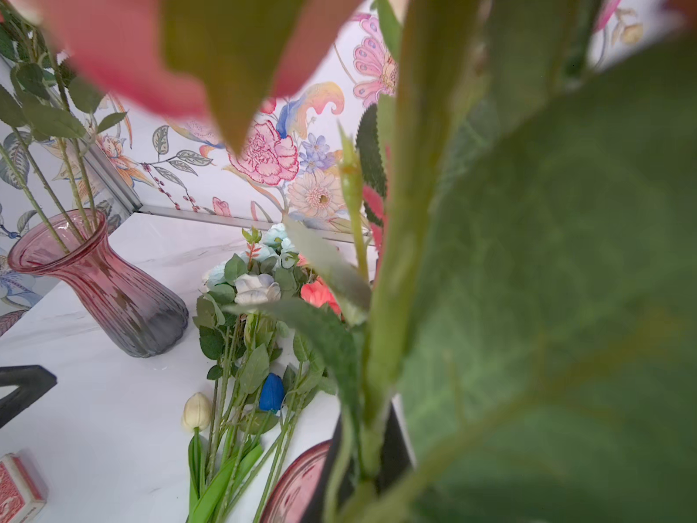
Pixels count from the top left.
In this image, the depth of the white tulip at <197, 410> is roughly 0.402 metres.
Between the blue tulip at <271, 392> and the point at <359, 490>, the one that lies farther from the camera is the blue tulip at <271, 392>.
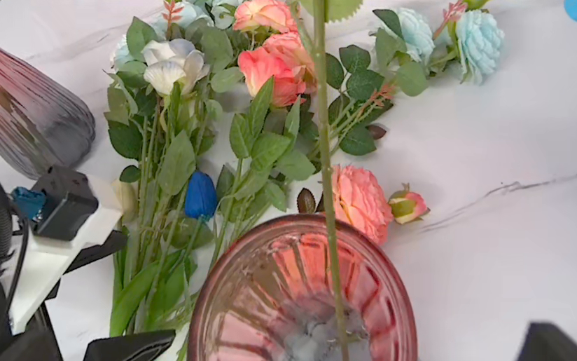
In this image, the depth of the point at <129, 8> is roughly 0.683 metres.
Between the point at <239, 304> and the point at <242, 67>, the one that lies farther from the camera is the point at <242, 67>.
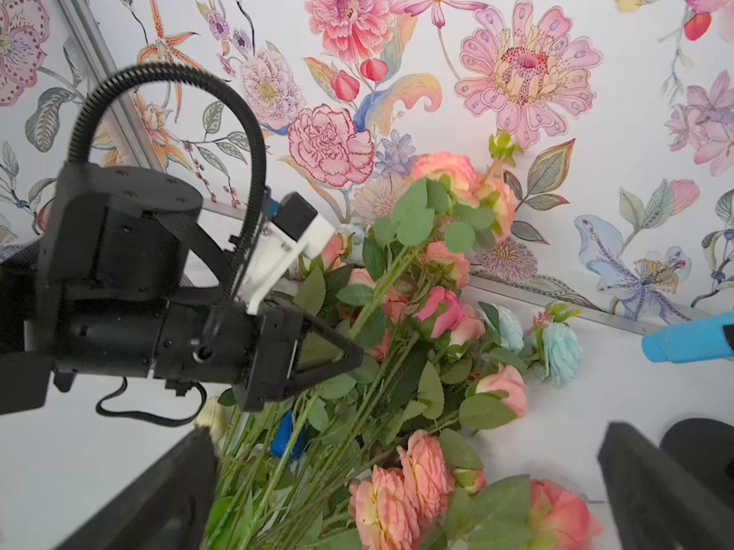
In this image, the depth of the point at <294, 102> is roughly 0.568 metres.
Between the point at <629, 454> and the point at <188, 400>, the one that lies farther from the camera is the point at <188, 400>.
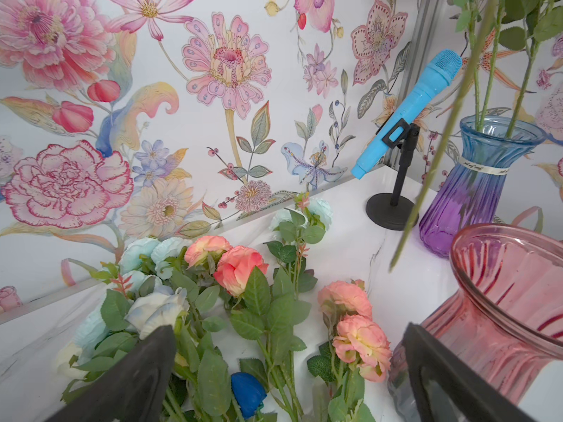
In this image, the depth of the point at <67, 17> is roughly 0.285 metres.
Between the ruffled pink flowers at <239, 268> and the point at <477, 236>, the one that lies farther from the camera is the ruffled pink flowers at <239, 268>.
